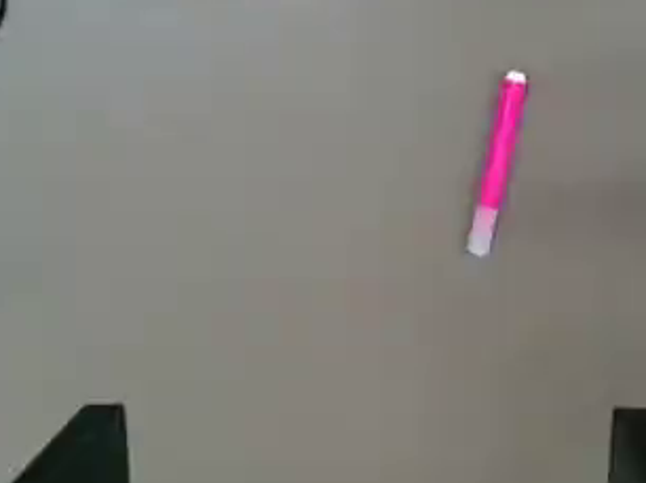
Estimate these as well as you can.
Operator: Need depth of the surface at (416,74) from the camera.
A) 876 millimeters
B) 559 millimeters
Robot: B) 559 millimeters
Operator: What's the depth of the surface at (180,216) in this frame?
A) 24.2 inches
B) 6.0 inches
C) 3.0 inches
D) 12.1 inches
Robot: A) 24.2 inches
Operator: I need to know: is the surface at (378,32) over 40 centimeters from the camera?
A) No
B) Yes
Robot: B) Yes
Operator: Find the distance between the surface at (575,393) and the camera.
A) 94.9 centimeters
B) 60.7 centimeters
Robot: B) 60.7 centimeters
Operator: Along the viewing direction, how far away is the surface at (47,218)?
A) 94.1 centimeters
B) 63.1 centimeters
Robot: B) 63.1 centimeters
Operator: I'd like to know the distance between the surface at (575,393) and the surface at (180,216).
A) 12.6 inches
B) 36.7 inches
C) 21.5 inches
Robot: A) 12.6 inches
